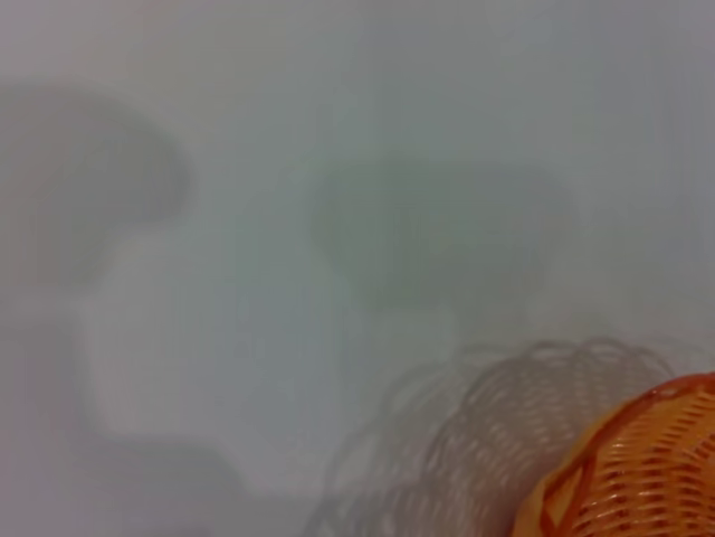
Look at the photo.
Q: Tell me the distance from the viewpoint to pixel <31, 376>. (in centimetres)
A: Somewhere near 16 centimetres.
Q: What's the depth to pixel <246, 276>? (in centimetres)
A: It's 19 centimetres away.
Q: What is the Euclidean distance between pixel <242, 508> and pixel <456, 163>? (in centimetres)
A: roughly 14 centimetres
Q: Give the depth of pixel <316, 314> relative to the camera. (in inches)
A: Around 8 inches.
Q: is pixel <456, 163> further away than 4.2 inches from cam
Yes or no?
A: Yes.
